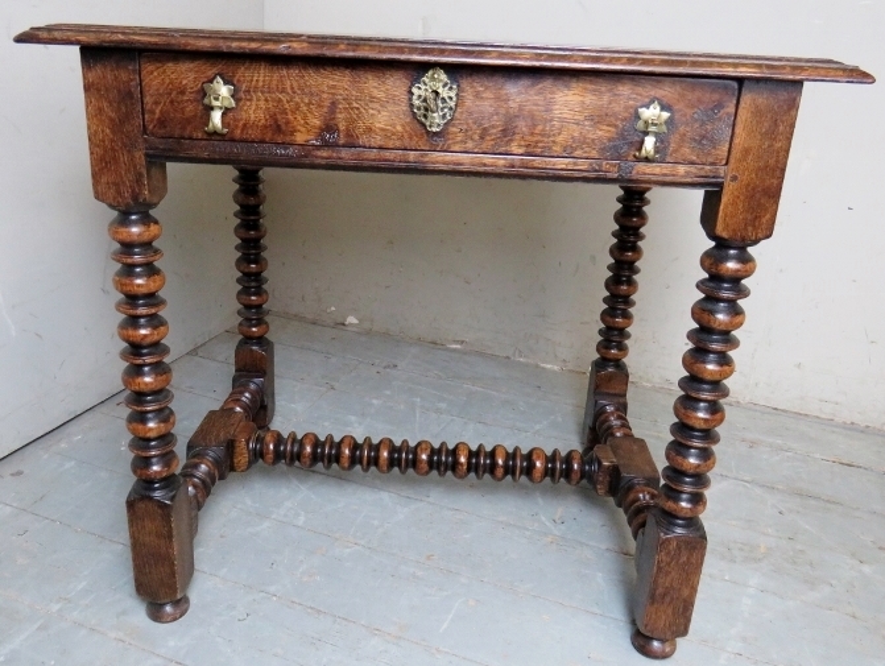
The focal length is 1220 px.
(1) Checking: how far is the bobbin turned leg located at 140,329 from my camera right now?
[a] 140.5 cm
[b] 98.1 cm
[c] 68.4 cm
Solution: a
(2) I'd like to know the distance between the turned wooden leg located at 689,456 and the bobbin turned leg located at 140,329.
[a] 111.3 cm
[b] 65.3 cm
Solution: b
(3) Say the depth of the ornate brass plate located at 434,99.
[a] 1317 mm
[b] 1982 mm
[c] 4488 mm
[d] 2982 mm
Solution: a
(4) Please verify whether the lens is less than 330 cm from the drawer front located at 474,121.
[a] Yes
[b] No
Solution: a
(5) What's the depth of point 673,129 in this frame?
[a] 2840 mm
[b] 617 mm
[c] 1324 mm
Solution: c
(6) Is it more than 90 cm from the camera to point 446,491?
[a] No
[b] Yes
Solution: b
